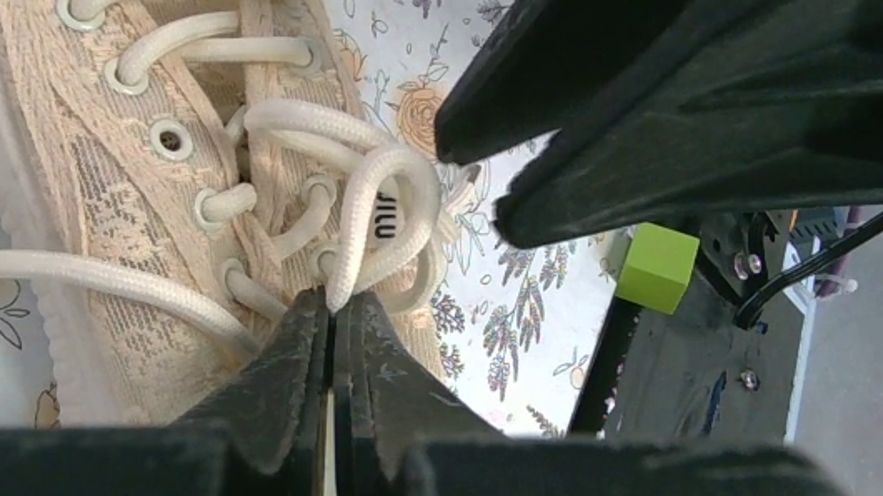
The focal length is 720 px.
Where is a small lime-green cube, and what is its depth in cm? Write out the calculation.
Pixel: (658, 260)
Edge pixels: (645, 307), (669, 230)
Apparent size = sqrt((669 - 645)**2 + (307 - 230)**2) = 81 px
Actual size ~ 3.4 cm
Depth = focal length * actual size / apparent size = 720 * 3.4 / 81 = 30.2 cm
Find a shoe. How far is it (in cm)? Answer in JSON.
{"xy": [199, 185], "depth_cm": 14.1}
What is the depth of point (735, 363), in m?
0.337
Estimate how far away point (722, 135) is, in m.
0.117
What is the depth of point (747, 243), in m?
0.354
